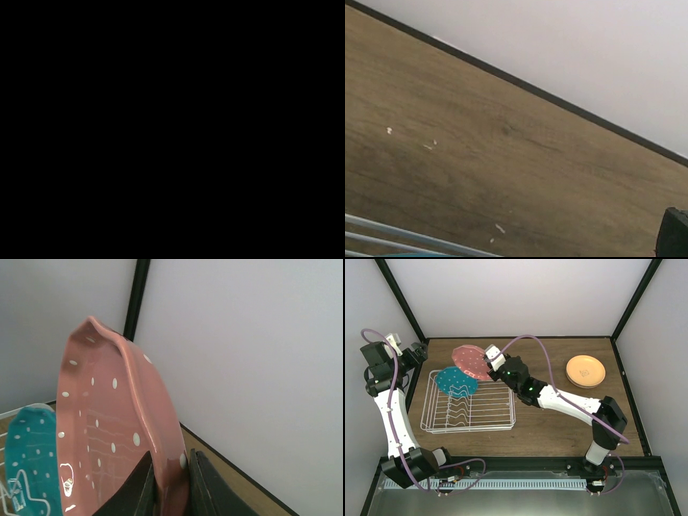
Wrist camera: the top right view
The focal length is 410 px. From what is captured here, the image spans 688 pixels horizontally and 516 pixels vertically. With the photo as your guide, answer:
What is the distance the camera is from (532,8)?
56.8cm

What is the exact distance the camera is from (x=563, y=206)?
1.969 ft

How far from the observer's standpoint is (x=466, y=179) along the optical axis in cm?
52.3

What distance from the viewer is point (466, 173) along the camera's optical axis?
52.8cm

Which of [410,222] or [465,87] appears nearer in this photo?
[410,222]

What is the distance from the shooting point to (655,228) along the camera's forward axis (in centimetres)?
69.3

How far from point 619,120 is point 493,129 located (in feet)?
0.95

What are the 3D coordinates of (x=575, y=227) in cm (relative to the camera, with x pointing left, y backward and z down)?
(-8.0, -59.6, 13.6)

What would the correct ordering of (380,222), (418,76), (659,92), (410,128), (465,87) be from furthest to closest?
(659,92)
(465,87)
(418,76)
(410,128)
(380,222)

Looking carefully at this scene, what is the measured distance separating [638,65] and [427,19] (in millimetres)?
335

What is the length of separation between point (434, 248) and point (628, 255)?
30.6 cm

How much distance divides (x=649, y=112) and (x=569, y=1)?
28.9 centimetres

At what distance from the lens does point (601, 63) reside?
25.73 inches

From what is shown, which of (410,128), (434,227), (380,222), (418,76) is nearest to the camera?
(380,222)

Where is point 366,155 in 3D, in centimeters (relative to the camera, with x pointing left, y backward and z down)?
(17.2, -45.6, 3.1)

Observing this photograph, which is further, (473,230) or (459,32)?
(459,32)

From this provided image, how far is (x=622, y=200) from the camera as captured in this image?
68.0 cm

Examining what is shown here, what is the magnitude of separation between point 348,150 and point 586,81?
15.84 inches

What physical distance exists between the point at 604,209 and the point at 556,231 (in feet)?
0.35

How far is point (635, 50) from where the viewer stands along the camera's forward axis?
0.63m

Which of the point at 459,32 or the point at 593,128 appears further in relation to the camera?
the point at 593,128

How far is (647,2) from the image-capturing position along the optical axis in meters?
0.56

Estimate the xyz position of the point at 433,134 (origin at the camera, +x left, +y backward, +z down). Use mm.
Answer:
(108, -523, 8)
